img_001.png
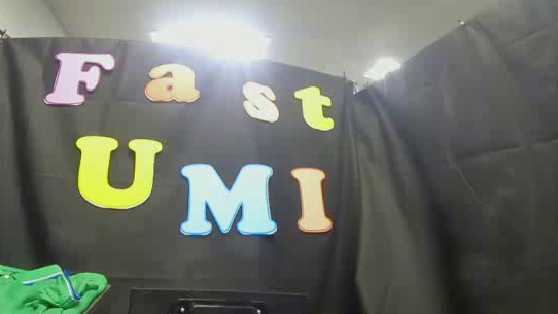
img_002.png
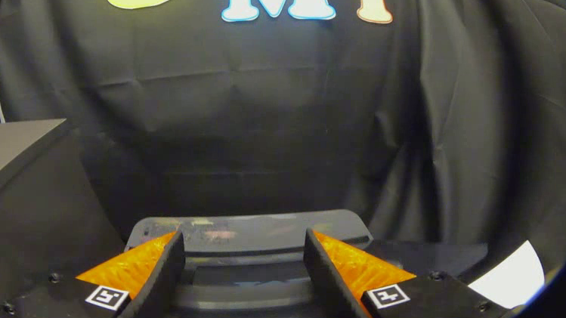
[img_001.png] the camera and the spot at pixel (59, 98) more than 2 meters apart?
no
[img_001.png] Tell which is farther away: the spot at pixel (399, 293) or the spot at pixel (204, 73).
The spot at pixel (204, 73), it's more distant.
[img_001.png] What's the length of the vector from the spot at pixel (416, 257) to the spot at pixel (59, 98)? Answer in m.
Best guess: 1.54 meters.
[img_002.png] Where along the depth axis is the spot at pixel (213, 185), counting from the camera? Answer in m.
It's 0.86 meters away.
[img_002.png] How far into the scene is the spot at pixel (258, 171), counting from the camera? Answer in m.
It's about 0.87 meters away.
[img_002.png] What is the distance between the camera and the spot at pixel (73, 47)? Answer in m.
Approximately 0.47 meters.
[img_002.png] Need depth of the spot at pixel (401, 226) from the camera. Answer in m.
It's roughly 0.92 meters from the lens.
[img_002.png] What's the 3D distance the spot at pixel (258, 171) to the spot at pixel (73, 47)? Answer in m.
approx 0.82 meters
